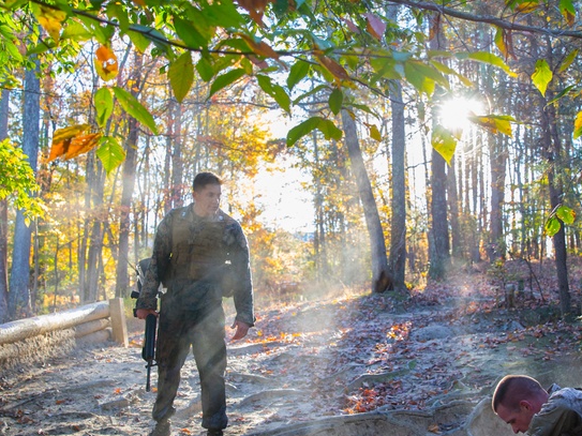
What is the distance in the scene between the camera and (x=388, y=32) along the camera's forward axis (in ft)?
10.6

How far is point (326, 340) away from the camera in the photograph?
10.8 meters

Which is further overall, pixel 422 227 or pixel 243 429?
pixel 422 227

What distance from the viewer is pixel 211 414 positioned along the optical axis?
499cm

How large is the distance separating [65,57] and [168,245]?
2343 mm

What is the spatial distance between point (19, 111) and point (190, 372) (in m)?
22.8

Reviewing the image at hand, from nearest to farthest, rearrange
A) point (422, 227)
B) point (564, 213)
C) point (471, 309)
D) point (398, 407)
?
point (564, 213) < point (398, 407) < point (471, 309) < point (422, 227)

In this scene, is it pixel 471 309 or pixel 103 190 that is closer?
pixel 471 309

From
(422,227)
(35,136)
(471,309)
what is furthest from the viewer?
(422,227)

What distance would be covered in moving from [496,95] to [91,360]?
24.6 feet

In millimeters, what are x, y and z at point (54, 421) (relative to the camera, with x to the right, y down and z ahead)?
(-2383, 2062, 6125)

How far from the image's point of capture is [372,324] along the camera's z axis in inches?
467

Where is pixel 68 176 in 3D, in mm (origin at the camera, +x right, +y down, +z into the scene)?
(-6646, -1243, 18247)

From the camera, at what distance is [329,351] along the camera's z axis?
383 inches

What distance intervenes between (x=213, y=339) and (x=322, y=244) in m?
29.9

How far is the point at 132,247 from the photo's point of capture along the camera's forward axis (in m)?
37.8

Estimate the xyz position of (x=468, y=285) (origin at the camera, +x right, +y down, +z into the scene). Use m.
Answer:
(4.83, 1.83, 15.77)

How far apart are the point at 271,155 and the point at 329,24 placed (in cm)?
1480

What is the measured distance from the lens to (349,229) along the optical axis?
37082mm

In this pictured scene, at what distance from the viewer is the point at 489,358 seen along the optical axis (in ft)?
25.1

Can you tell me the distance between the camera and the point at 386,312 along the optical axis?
43.1 ft

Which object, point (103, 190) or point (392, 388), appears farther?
point (103, 190)

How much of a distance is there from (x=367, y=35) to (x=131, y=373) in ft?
21.1
